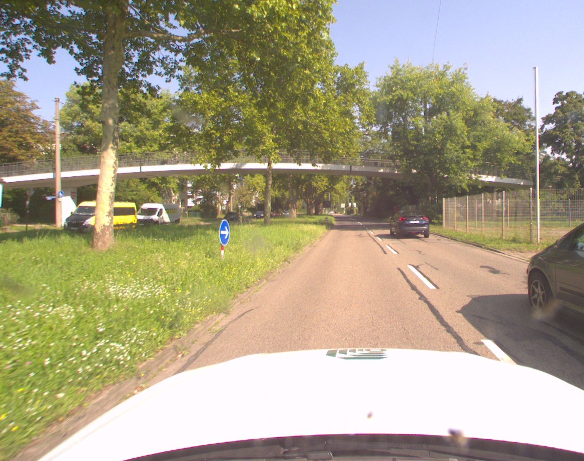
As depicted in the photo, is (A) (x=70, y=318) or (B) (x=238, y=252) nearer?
(A) (x=70, y=318)

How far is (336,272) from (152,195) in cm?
4614

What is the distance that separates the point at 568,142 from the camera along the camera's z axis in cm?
2632

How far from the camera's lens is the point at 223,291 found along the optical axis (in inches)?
254

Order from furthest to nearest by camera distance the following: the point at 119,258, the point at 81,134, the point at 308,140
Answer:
the point at 81,134
the point at 308,140
the point at 119,258

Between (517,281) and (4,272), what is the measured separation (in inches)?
389

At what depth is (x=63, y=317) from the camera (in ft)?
14.7

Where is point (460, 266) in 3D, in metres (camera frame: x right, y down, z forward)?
(4.51, 0.97, 9.29)

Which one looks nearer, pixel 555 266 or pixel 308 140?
pixel 555 266

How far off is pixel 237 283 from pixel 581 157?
3128cm

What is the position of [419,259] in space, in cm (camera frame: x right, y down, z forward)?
(399, 89, 1100)

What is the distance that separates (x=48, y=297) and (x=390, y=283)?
18.4ft

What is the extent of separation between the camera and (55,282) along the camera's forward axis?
618cm

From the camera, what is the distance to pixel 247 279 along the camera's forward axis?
764 cm

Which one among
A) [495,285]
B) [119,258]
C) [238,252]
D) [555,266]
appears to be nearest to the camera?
[555,266]

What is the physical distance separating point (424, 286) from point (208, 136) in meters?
18.3

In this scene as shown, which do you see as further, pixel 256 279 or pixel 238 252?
pixel 238 252

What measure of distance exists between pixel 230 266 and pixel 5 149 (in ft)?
144

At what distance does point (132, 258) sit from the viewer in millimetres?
8736

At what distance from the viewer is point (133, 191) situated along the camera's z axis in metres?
47.7

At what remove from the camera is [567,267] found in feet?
13.3

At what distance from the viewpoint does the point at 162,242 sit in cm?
1174

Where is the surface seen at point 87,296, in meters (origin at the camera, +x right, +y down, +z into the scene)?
(-2.69, 0.86, 5.61)
